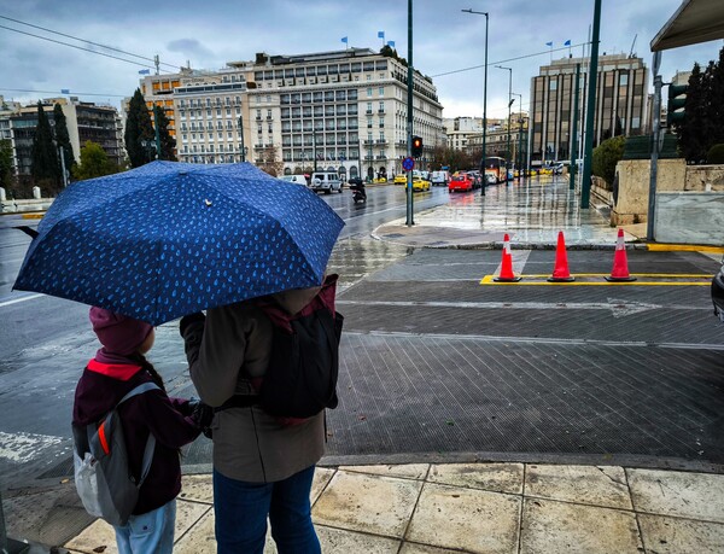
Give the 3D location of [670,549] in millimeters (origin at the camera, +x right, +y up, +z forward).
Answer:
(1488, -1316, 2730)

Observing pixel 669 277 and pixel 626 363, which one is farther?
pixel 669 277

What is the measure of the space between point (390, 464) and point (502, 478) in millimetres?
711

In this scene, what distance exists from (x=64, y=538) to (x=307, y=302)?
222 cm

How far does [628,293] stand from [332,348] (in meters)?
7.57

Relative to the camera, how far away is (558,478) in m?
3.42

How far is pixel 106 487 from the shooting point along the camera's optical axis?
2.13 m

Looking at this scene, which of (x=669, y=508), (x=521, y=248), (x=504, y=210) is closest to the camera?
(x=669, y=508)

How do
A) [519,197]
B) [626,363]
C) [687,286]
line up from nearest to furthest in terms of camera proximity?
[626,363], [687,286], [519,197]

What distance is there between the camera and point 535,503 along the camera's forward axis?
3.17 m

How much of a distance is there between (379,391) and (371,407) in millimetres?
351

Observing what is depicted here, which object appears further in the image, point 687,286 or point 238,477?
point 687,286

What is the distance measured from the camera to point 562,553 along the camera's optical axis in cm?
273

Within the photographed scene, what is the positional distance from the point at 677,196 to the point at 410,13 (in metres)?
10.3

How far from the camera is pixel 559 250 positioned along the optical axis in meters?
9.68

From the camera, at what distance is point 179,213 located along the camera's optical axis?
186 cm

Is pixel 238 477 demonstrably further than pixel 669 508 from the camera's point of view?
No

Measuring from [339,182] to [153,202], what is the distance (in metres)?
53.9

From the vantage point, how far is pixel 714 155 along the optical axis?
22.5 meters

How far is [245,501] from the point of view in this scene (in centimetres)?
208

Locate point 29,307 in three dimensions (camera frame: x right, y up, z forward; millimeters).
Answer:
(-5316, -482, 9047)

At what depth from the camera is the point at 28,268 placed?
1905 mm

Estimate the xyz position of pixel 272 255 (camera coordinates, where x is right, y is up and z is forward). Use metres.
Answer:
(-0.29, 0.07, 1.81)
